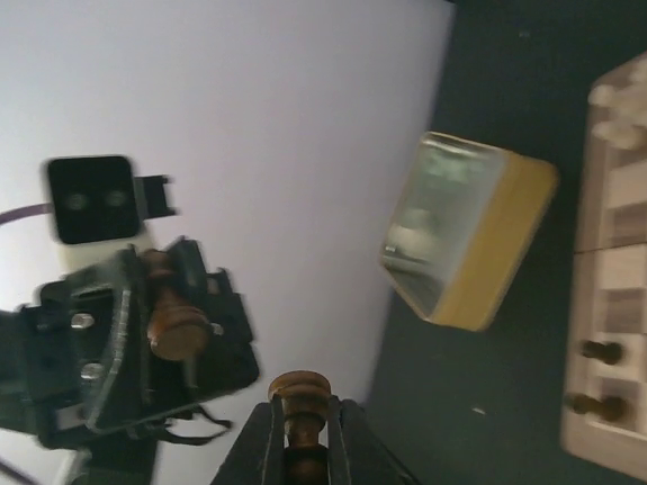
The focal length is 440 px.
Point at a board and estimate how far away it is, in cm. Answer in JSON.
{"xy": [616, 258], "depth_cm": 29.7}
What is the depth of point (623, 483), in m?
0.284
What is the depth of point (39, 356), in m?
0.187
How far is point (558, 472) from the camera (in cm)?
33.1
